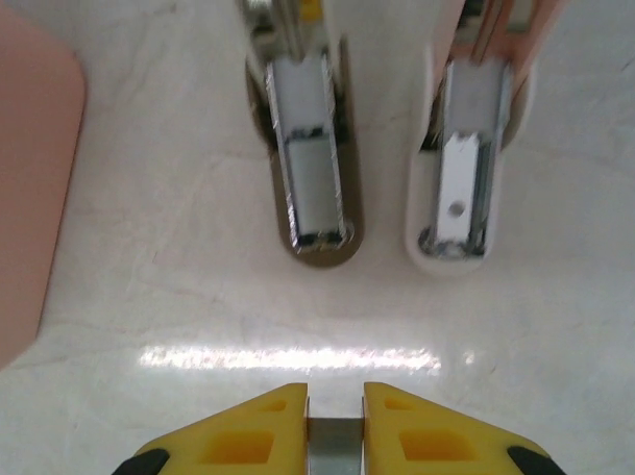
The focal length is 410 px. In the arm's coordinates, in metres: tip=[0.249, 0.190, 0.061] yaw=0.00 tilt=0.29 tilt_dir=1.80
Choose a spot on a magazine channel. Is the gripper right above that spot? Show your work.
Magazine channel: pixel (309, 182)
Going straight down, the gripper lands at: (334, 405)
Error right in the image ~ -0.009 m
Error up in the image ~ 0.050 m
Image right, in the arm's axes = (cos(yaw), sin(yaw)) = (cos(0.00), sin(0.00)) = (1.000, 0.000)
Image up, in the arm's axes = (-sin(yaw), cos(yaw)) = (0.000, 1.000)
Move = error right * image right + error up * image up = -0.009 * (1.000, 0.000) + 0.050 * (0.000, 1.000) = (-0.009, 0.050) m
Target = tip + move = (0.249, 0.190) + (-0.009, 0.050) = (0.240, 0.240) m
Distance to move = sqrt((-0.009)**2 + 0.050**2) = 0.051 m
Lined up (within 0.02 m)? 0.051 >= 0.02, so no
